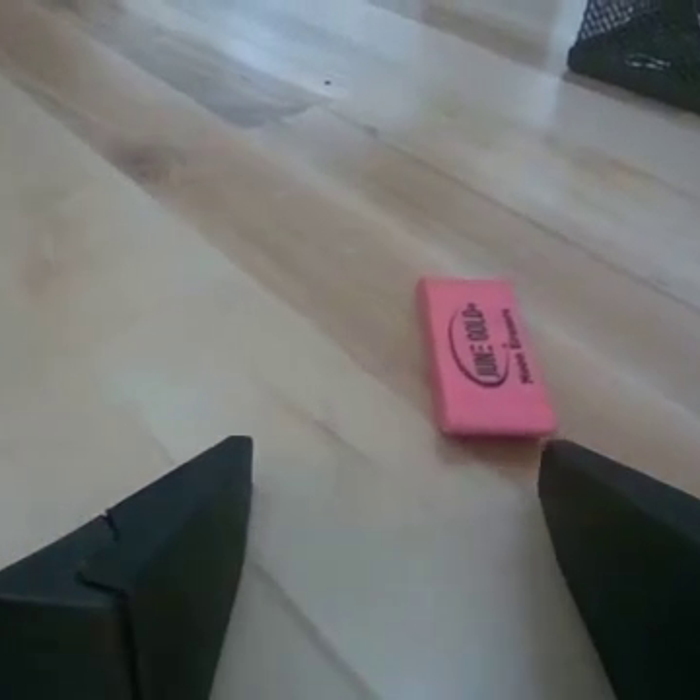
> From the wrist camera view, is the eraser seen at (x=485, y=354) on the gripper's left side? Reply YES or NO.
NO
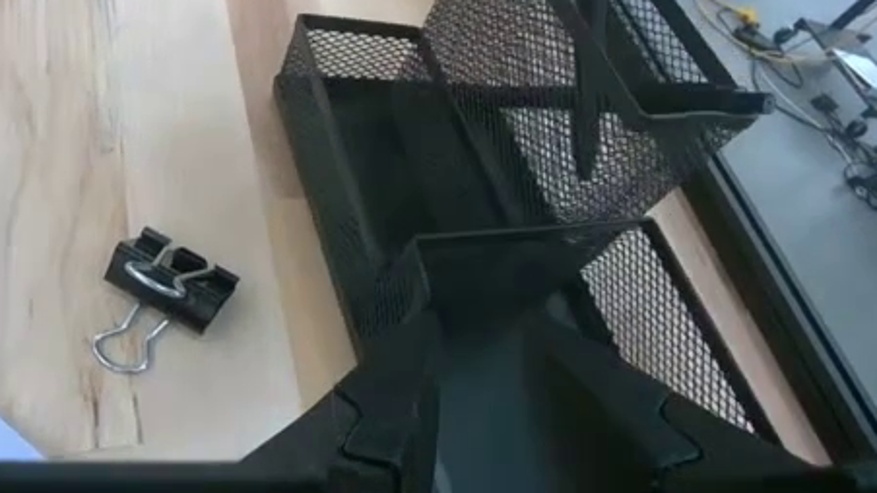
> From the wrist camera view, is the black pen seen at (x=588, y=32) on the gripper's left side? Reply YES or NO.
NO
